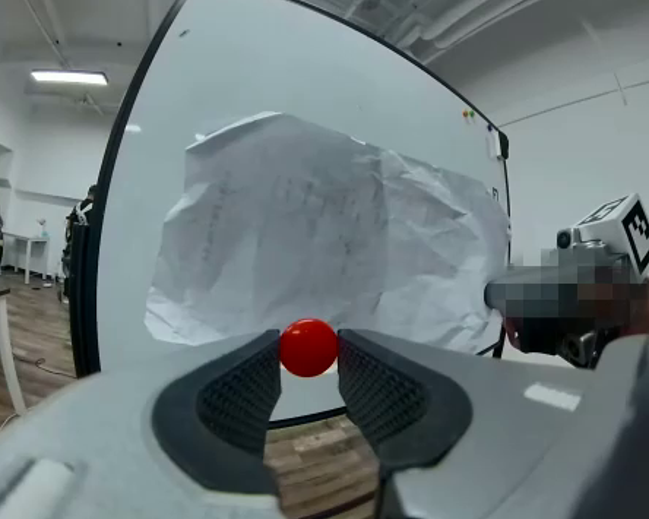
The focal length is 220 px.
Input: Can you tell how far the small red ball seen at (307, 347) is from the camera? A rough figure will do.
Output: The camera sees the small red ball seen at (307, 347) at a depth of 11 cm.
Input: If I'm looking through this camera, how far away is the surface at (402, 35)? A rough figure will do.
Output: The distance from the camera to the surface at (402, 35) is 132 cm.
Input: how far is the surface at (452, 66) from the surface at (429, 149) in real life
A rough figure will do.
Output: The surface at (452, 66) lies at a distance from the surface at (429, 149) of about 209 cm.
